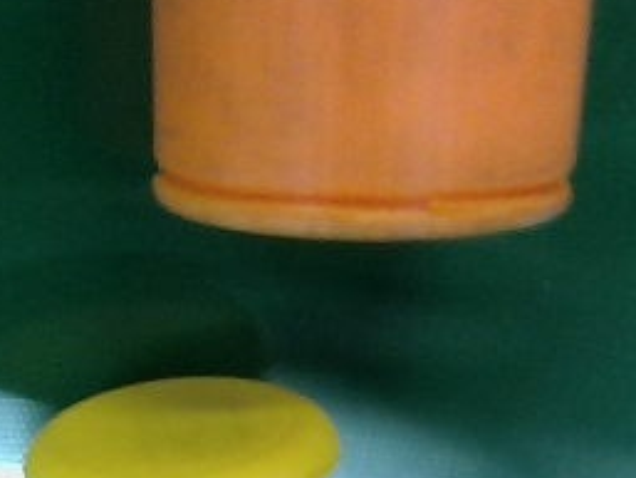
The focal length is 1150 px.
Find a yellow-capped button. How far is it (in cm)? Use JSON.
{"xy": [162, 459], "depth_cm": 13.3}
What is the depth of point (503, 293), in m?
0.151
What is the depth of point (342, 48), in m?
0.111
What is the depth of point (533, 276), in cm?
15.1
